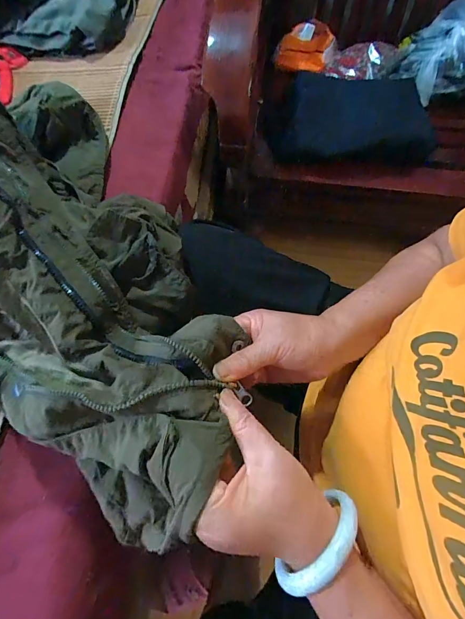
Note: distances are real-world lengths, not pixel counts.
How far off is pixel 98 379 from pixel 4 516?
0.139m

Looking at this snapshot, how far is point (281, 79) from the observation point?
2.047 ft

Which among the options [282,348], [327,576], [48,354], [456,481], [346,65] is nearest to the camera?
[456,481]

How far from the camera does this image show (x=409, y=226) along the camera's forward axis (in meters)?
0.706

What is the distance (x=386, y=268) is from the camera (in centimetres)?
38.6

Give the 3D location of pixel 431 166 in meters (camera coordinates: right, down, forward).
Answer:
(0.376, -0.275, 0.593)

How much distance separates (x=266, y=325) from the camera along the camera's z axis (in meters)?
0.315

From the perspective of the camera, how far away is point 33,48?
539 mm

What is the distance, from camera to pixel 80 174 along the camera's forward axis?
43.5cm

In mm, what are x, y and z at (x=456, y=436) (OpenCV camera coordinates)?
(138, 75, 217)

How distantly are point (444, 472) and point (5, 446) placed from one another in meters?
0.362

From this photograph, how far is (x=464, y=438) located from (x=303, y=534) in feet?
0.388

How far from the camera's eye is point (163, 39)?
1.882 ft

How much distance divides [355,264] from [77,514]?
796 mm

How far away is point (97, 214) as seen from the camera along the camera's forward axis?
362 millimetres

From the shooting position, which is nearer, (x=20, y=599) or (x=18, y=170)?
(x=20, y=599)

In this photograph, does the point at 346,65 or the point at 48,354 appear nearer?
the point at 48,354

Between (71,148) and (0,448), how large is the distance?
0.373m

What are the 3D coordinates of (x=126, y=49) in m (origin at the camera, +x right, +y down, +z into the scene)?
(-0.187, -0.462, 0.527)

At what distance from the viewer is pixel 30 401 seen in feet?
0.929

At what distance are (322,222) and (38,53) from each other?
2.129 ft

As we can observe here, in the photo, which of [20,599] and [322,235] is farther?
[322,235]

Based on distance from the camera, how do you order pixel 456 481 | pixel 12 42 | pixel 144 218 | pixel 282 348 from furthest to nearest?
1. pixel 12 42
2. pixel 144 218
3. pixel 282 348
4. pixel 456 481
